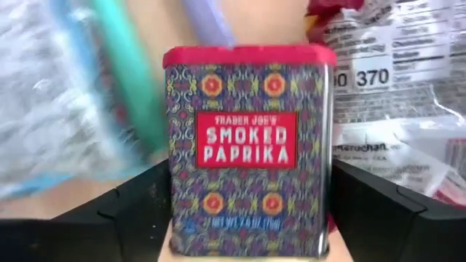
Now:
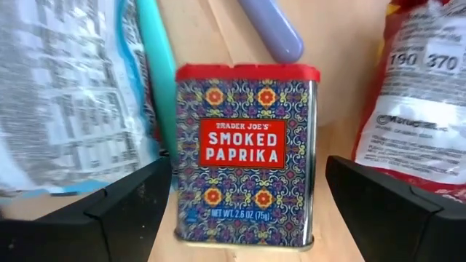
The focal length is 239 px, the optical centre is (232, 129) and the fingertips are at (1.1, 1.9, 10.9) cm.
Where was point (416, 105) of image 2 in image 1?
[358, 130]
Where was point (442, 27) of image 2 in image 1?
[362, 39]
